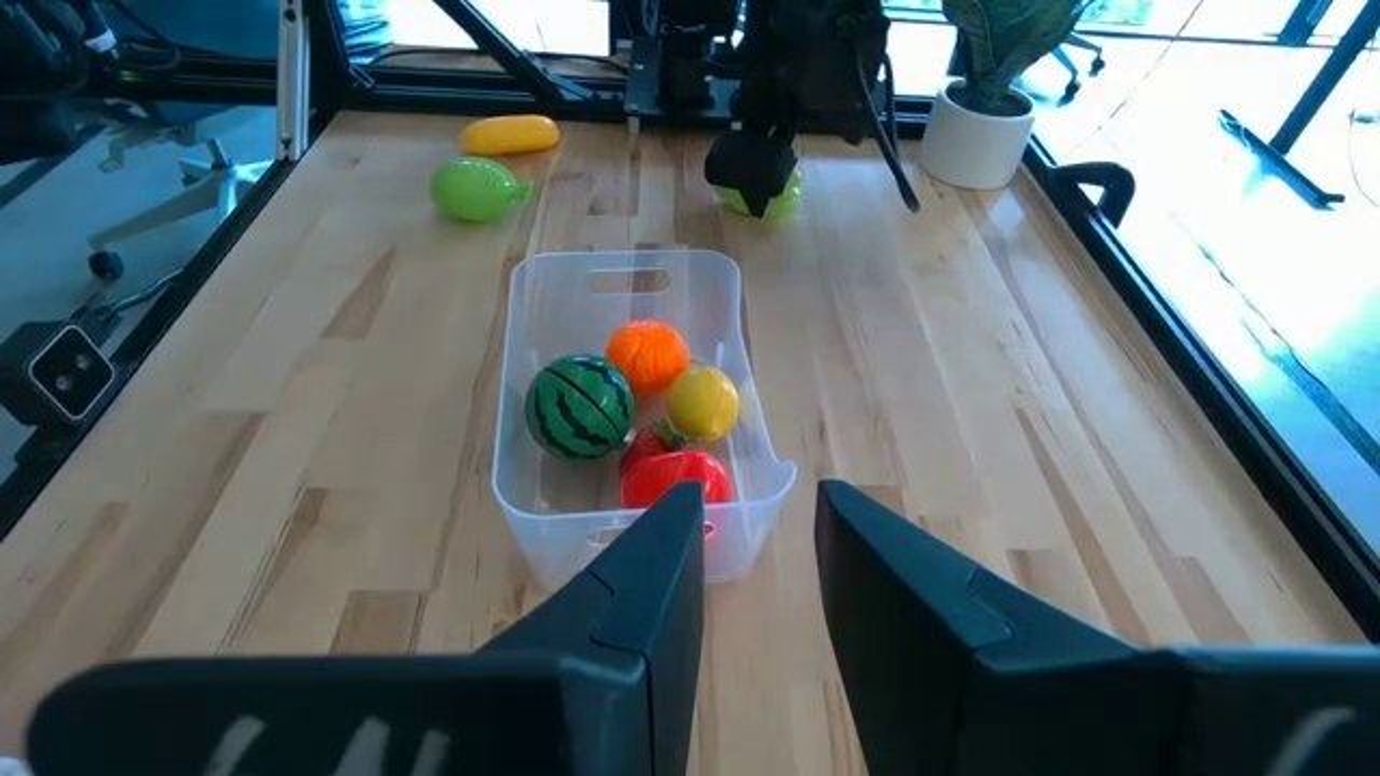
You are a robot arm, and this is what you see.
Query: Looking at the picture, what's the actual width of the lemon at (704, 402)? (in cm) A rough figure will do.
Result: 4 cm, roughly.
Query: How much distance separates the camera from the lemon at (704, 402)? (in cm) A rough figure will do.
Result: About 40 cm.
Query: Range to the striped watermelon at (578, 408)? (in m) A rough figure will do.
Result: The striped watermelon at (578, 408) sits about 0.39 m away.
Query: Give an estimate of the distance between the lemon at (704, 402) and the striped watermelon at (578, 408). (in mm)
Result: Around 71 mm, point to point.
